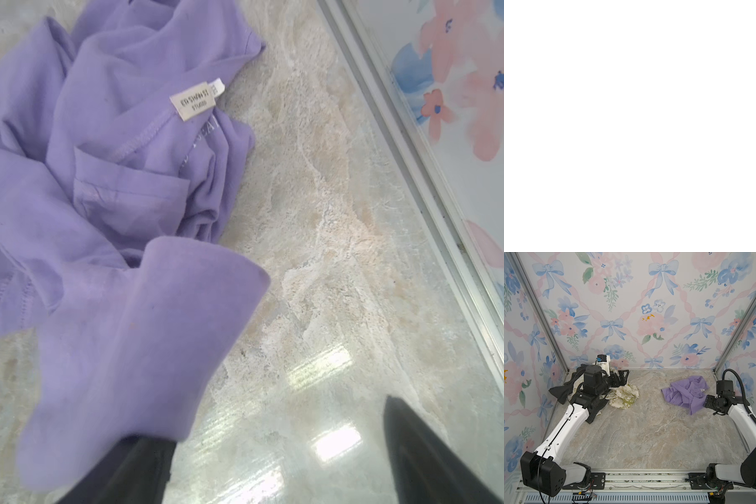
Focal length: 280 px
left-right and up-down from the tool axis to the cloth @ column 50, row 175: 149mm left and 46mm up.
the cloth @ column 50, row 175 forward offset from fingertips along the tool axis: 128mm.
